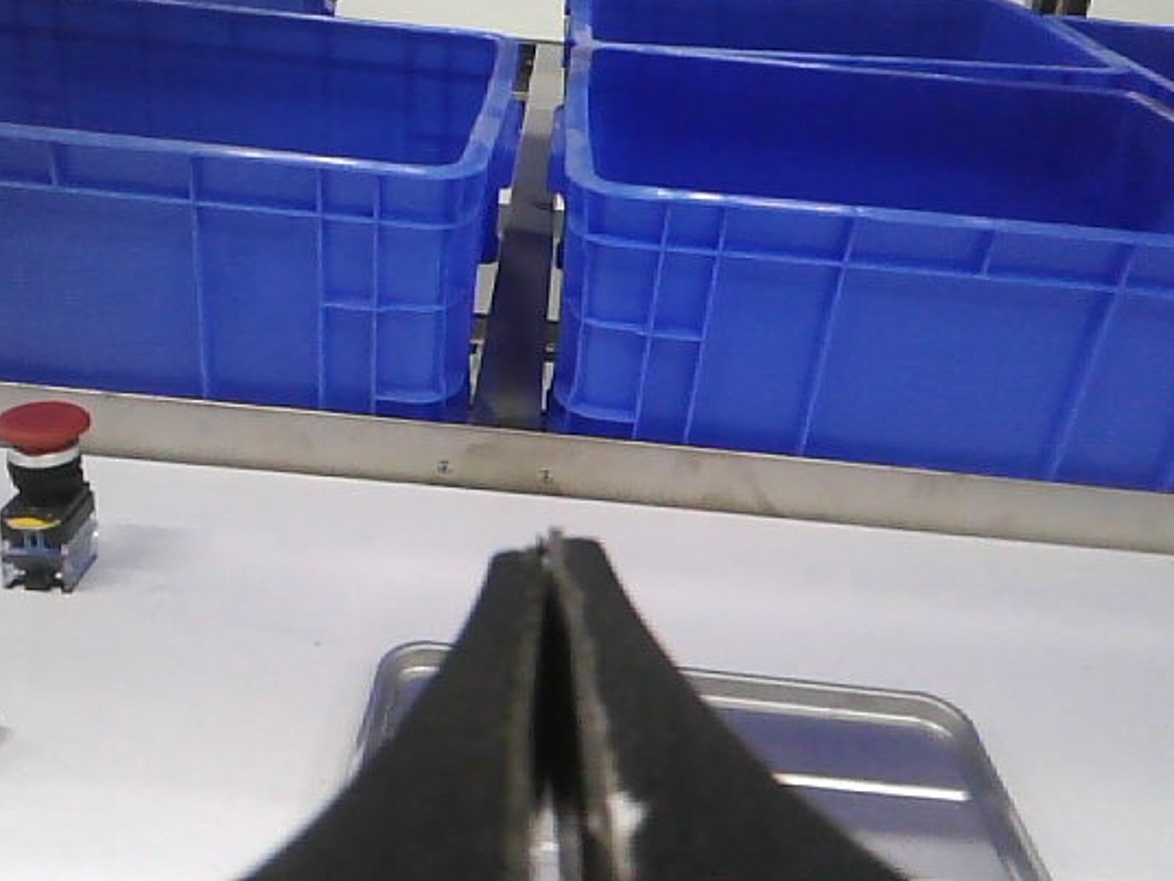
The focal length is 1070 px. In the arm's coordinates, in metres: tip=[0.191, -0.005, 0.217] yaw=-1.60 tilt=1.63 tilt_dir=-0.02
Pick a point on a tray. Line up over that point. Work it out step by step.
Tray: pixel (893, 766)
Where the gripper would land: below the picture
Error right in the picture ≈ 0.138 m
Error up in the picture ≈ 0.239 m
Picture right, in the arm's axes = (cos(yaw), sin(yaw)) = (cos(-1.60), sin(-1.60)) = (-0.029, -1.000)
Picture up, in the arm's axes = (-sin(yaw), cos(yaw)) = (1.000, -0.029)
Move = error right · picture right + error up · picture up = 0.138 · (-0.029, -1.000) + 0.239 · (1.000, -0.029) = (0.235, -0.145) m
Target = tip + move = (0.191, -0.005) + (0.235, -0.145) = (0.426, -0.150) m
Length of the move = √(0.235² + (-0.145)²) = 0.276 m
Lined up before the move (within 0.02 m)? 0.276 ≥ 0.02, so no
